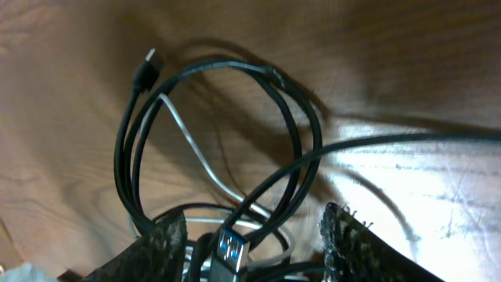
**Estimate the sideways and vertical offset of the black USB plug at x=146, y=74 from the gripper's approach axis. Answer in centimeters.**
You'd move 7.5 cm left and 3.8 cm up.

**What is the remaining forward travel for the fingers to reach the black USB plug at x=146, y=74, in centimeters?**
11.6 cm in the pointing direction.

